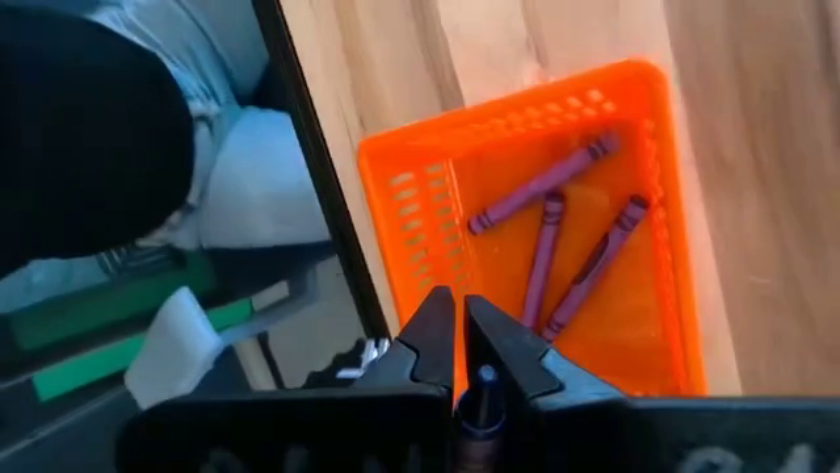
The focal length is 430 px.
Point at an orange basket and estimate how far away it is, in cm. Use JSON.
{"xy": [448, 163], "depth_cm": 21.3}
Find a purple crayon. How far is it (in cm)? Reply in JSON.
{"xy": [601, 146], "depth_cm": 17.9}
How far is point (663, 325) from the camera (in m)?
0.18
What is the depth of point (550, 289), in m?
0.21
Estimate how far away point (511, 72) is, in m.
0.19
